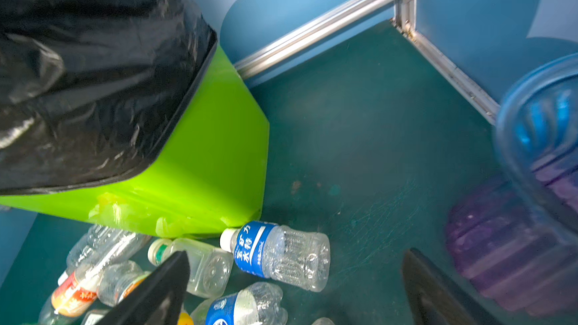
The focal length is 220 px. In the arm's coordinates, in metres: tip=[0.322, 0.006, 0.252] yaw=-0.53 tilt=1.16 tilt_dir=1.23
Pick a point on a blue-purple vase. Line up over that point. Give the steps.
Blue-purple vase: at (538, 208)
Going straight down, the gripper lands at: (366, 296)
Offset right in the image ≈ 0.099 m
Offset up in the image ≈ 0.014 m
Image right, in the arm's axes = (cos(yaw), sin(yaw)) = (cos(-0.53), sin(-0.53)) = (0.863, -0.506)
Image up, in the arm's axes = (-sin(yaw), cos(yaw)) = (0.506, 0.863)
Move = offset right × image right + offset up × image up = 0.099 × (0.863, -0.506) + 0.014 × (0.506, 0.863) = (0.093, -0.038) m
New position = tip + move = (0.322, 0.006) + (0.093, -0.038) = (0.415, -0.032) m
Length of the move = √(0.093² + (-0.038)²) = 0.100 m
Lined up before moving (within 0.02 m)? 0.100 ≥ 0.02, so no
